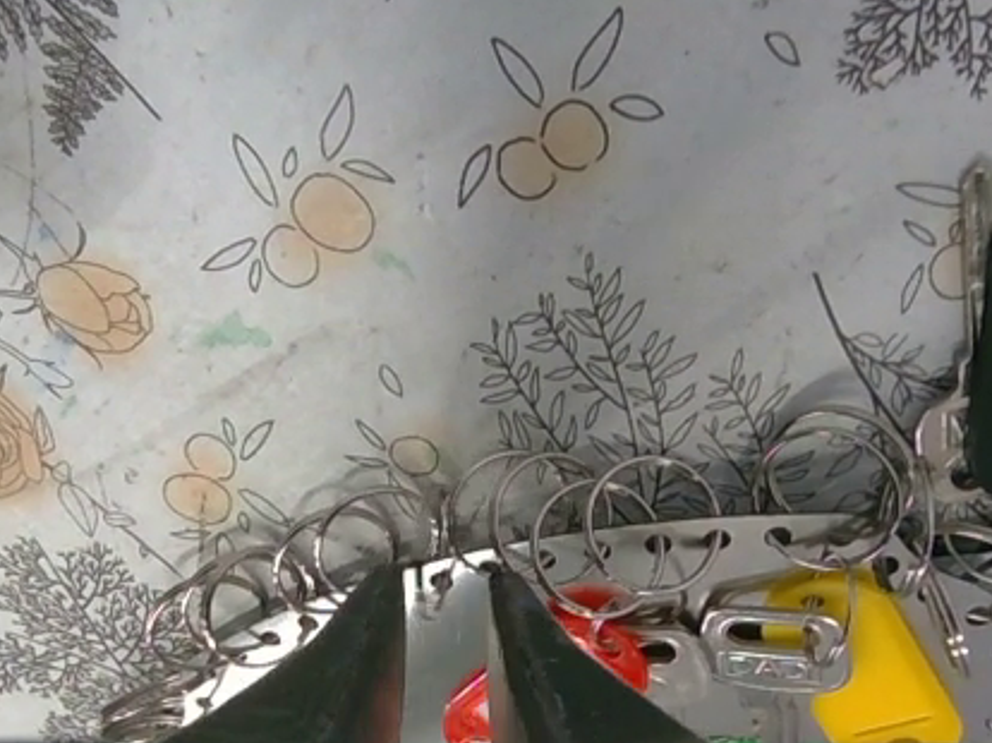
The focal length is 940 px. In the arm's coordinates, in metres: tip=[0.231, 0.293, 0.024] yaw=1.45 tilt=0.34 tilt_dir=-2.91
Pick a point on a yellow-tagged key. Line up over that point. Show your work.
Yellow-tagged key: at (897, 703)
Where the gripper would land: (459, 516)
Gap right in the picture ≈ 0.076 m
Gap up in the picture ≈ -0.024 m
Picture right, in the arm's axes = (cos(yaw), sin(yaw)) = (cos(1.45), sin(1.45)) = (0.121, 0.993)
Picture up, in the arm's axes = (-sin(yaw), cos(yaw)) = (-0.993, 0.121)
Move = gap right · picture right + gap up · picture up = 0.076 · (0.121, 0.993) + (-0.024) · (-0.993, 0.121) = (0.033, 0.073) m
New position = tip + move = (0.231, 0.293) + (0.033, 0.073) = (0.264, 0.366) m
Length of the move = √(0.033² + 0.073²) = 0.080 m
Lined up already (within 0.02 m)? 0.080 ≥ 0.02, so no
